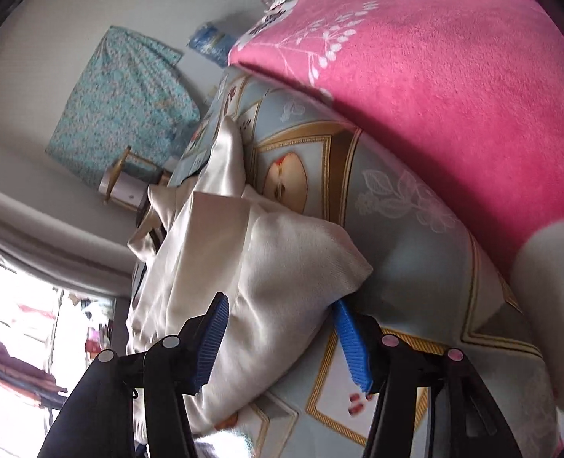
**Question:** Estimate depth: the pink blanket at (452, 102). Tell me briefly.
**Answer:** Seen from the camera, the pink blanket at (452, 102) lies at a depth of 8.5 cm.

